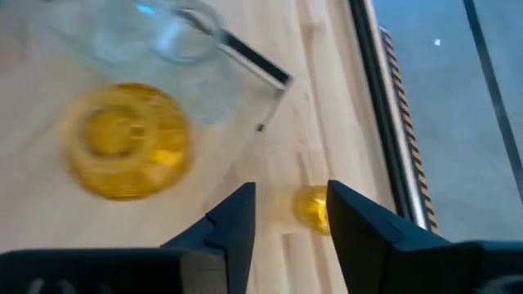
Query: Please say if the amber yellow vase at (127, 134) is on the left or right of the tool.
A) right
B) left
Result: B
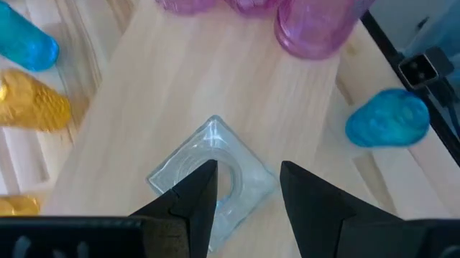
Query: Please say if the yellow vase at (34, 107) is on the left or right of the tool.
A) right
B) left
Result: B
